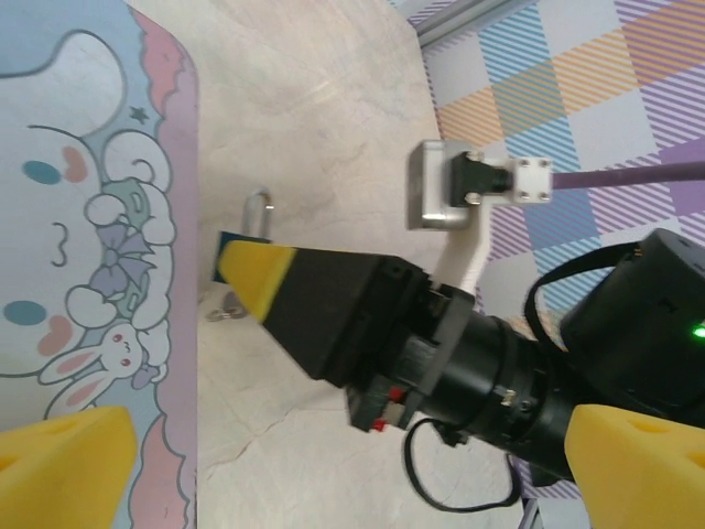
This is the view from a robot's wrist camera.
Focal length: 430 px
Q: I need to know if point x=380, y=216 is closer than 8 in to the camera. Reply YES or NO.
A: NO
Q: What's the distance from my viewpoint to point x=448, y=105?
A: 699 mm
